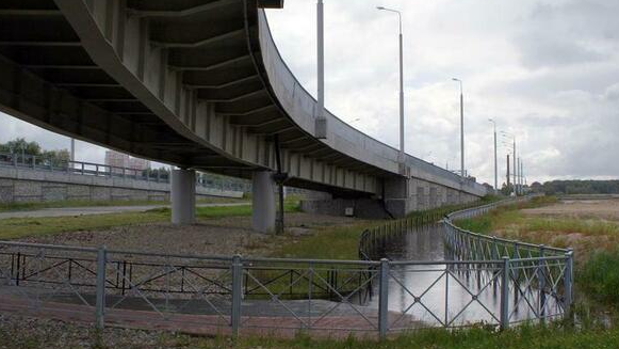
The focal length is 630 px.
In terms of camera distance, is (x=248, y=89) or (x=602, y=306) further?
(x=248, y=89)

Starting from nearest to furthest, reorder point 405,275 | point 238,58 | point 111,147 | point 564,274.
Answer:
point 564,274 < point 238,58 < point 405,275 < point 111,147

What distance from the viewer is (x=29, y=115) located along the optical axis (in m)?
15.8

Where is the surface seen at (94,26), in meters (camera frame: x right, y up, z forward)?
(-3.17, 2.18, 9.24)

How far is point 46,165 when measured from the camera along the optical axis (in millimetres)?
51605

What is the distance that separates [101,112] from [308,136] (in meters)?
13.4

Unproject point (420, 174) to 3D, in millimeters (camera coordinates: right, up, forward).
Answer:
(10625, -2, 60568)

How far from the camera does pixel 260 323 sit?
1014 cm

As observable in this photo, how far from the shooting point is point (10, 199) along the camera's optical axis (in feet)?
149

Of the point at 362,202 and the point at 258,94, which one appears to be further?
the point at 362,202

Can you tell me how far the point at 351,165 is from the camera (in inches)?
1875

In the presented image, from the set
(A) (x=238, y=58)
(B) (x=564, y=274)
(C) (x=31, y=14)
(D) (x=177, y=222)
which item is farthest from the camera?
(D) (x=177, y=222)

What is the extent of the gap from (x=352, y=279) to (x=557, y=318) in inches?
236

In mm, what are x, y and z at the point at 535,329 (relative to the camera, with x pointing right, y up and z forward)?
(3516, -2406, 9838)

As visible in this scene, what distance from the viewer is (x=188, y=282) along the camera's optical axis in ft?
50.7

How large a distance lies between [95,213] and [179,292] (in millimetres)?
30414

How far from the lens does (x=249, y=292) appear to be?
14.1 metres

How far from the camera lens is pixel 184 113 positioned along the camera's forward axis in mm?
18198

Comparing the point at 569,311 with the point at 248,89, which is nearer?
the point at 569,311

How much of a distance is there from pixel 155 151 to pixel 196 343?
2110cm

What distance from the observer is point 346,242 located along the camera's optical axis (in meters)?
28.7

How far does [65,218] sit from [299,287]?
24051mm

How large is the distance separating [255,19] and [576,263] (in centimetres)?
1163
